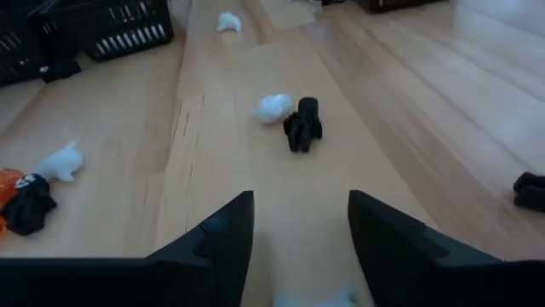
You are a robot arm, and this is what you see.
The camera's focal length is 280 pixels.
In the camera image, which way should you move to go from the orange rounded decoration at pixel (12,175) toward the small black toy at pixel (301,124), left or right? Right
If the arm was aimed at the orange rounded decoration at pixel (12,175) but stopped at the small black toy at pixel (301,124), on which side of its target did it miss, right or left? Right
